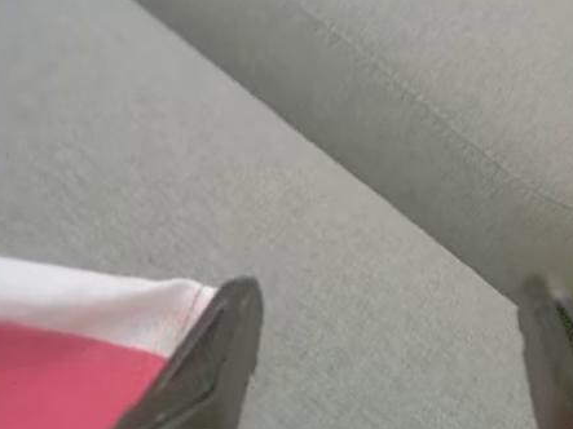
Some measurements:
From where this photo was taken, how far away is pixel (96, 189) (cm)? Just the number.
25.7
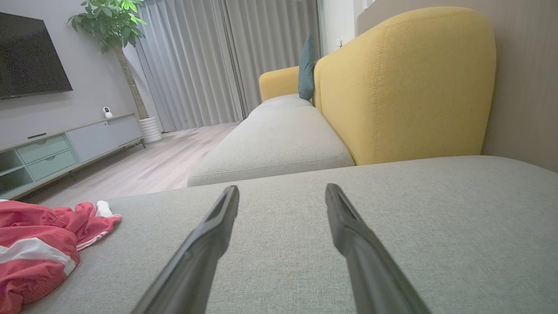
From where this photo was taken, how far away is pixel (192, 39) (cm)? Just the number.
332.5
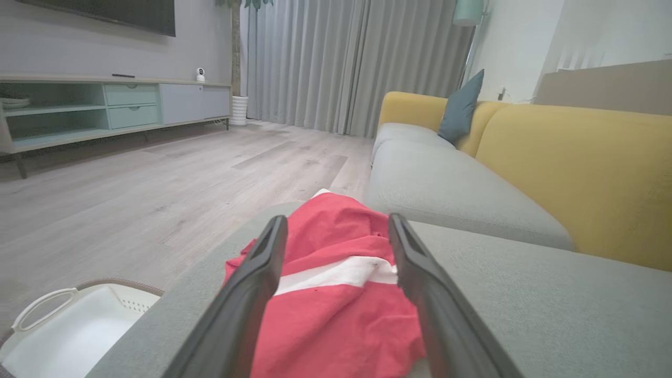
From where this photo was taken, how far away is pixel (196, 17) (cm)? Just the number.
255.5
